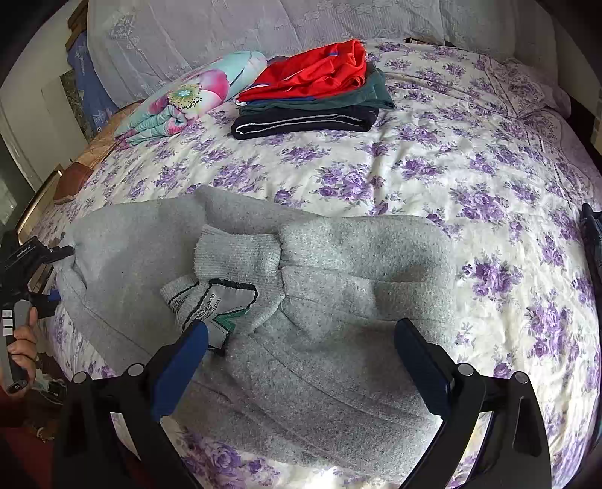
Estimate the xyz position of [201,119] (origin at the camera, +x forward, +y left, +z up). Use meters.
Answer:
(0.452, 0.243, 0.332)

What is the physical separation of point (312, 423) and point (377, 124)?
398mm

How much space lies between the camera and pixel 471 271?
0.16 metres

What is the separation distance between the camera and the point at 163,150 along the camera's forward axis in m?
0.40

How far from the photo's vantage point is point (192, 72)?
0.54 metres

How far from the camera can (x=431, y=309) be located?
11.4 centimetres

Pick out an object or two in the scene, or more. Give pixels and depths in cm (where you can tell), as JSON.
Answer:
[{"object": "ribbed cuff", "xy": [236, 256], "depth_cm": 15.3}, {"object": "folded floral quilt", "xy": [187, 98], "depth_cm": 40.7}, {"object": "flowered bed sheet", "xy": [432, 158], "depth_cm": 25.1}, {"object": "pillows", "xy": [263, 22]}]

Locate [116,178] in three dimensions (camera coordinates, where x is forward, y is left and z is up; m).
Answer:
(0.410, 0.455, 0.190)

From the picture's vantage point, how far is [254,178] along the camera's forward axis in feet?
0.92

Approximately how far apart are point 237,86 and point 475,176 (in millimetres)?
647

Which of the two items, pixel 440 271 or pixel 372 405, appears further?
pixel 440 271

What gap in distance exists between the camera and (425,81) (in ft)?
1.24

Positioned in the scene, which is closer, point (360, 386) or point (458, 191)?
point (360, 386)

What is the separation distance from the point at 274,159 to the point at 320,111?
0.397 ft

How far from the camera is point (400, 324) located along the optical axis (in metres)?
0.10

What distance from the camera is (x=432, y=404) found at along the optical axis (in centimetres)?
6.4

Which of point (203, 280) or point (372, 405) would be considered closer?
point (372, 405)

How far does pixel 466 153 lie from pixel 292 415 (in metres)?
0.37
